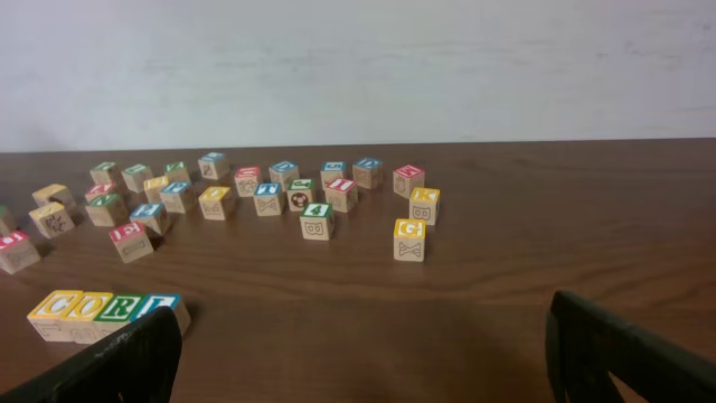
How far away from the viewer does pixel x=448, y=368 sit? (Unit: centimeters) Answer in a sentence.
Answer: The depth of pixel x=448, y=368 is 26 cm.
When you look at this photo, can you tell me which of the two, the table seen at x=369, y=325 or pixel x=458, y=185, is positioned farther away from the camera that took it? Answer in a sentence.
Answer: Of the table seen at x=369, y=325 and pixel x=458, y=185, the more remote from the camera is pixel x=458, y=185.
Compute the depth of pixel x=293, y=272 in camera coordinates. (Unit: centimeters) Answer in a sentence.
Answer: The camera sees pixel x=293, y=272 at a depth of 36 cm.
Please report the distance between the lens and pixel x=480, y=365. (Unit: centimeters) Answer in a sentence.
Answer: In camera coordinates, pixel x=480, y=365 has a depth of 26 cm.
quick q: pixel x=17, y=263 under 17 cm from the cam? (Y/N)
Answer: N
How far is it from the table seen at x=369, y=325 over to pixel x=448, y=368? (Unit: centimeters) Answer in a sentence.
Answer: Measured point to point, the table seen at x=369, y=325 and pixel x=448, y=368 are 7 cm apart.
